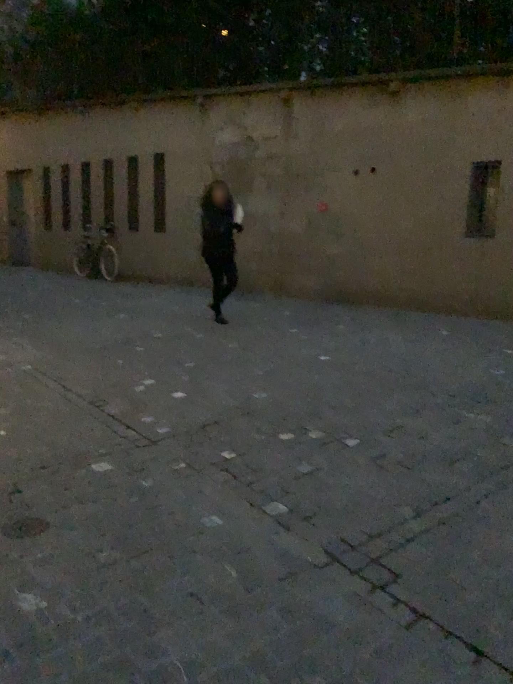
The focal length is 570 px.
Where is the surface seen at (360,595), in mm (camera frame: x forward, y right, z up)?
(2053, 379, -941)

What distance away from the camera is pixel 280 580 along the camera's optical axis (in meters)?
2.13

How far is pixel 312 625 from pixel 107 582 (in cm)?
76

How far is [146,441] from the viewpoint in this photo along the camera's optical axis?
3.47 meters

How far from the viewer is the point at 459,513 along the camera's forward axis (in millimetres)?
2617

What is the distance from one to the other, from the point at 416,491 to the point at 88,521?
61.6 inches

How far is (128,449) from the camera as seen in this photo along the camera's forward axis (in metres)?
3.34

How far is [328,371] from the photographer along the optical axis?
4.98 meters

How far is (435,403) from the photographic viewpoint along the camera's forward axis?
4094 millimetres

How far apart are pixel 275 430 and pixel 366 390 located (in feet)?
3.54

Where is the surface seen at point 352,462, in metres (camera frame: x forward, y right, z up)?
(3.14, 0.54, -0.70)

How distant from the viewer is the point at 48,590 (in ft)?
6.63

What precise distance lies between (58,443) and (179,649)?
1906 millimetres

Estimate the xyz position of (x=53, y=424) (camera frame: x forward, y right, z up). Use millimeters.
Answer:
(3691, -1308, -585)

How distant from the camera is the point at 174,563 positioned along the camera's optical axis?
2.21 metres

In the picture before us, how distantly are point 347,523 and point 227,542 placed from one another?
1.82ft

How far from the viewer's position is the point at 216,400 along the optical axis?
14.0 feet

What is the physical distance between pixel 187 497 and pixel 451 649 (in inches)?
54.5
